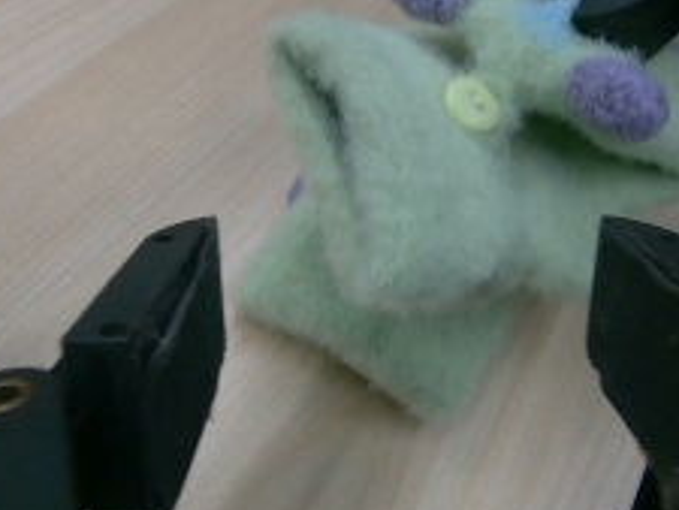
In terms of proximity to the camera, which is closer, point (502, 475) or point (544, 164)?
point (544, 164)

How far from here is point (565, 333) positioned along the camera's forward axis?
0.574ft

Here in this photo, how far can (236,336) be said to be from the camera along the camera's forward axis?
158 millimetres

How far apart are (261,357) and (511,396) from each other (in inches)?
2.45

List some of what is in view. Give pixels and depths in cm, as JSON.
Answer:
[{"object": "green toy", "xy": [472, 215], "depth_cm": 11.1}, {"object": "table", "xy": [19, 46], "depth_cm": 19.5}, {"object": "smooth glossy yellow button", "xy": [475, 104], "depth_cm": 11.7}]

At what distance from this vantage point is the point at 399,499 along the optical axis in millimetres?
145

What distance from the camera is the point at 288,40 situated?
11.2 cm

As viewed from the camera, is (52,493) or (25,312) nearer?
(52,493)

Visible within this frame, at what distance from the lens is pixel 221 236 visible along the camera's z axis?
0.172 metres

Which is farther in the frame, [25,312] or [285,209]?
[285,209]

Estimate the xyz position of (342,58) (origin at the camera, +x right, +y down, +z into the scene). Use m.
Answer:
(0.001, -0.033, 0.108)

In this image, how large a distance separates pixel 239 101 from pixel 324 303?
0.078 m

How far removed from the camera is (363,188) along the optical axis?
0.105 m

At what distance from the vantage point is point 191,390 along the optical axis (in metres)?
0.086

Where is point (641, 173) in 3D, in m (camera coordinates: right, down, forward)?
(0.064, -0.017, 0.136)

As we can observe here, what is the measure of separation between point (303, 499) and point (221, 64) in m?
0.132

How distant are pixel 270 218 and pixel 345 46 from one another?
76 millimetres

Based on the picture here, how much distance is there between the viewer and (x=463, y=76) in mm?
119
